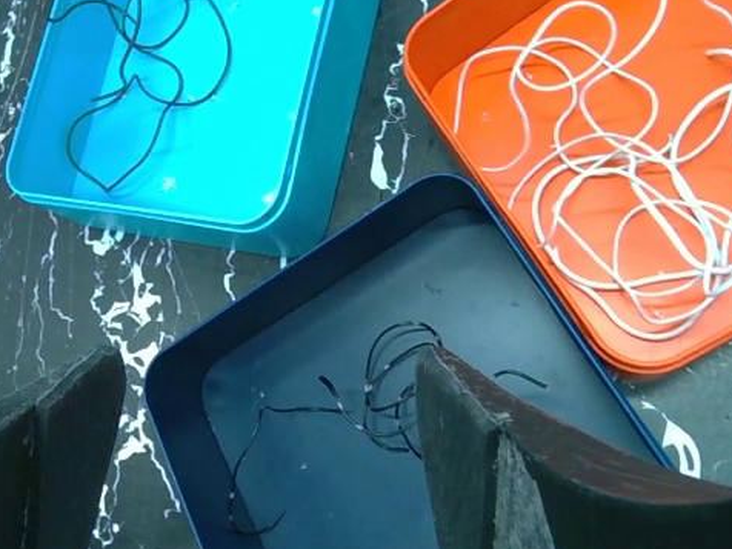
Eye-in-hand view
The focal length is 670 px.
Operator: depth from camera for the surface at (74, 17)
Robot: 15.7 inches
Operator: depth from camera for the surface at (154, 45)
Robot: 16.7 inches
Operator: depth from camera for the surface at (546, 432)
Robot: 3.7 inches
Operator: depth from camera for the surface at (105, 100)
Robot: 16.9 inches
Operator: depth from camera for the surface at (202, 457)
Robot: 12.9 inches
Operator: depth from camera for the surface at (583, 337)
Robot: 10.5 inches
